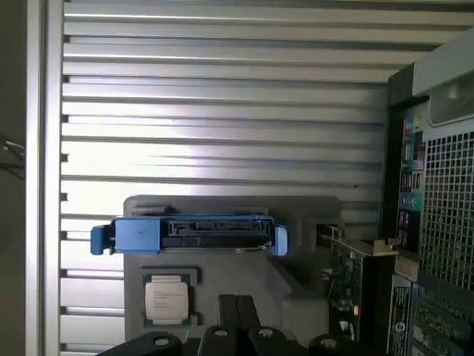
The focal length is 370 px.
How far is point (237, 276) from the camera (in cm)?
36.7
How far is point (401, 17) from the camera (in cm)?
35.8
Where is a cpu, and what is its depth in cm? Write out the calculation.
Location: (167, 298)
Endpoints: (145, 300), (189, 300)
Apparent span = 189 − 145 = 44 px
Real span ≈ 4.3 cm
Depth = focal length × real span ÷ apparent span = 370 × 4.3 ÷ 44 = 36.2 cm
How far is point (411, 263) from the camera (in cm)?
32.1
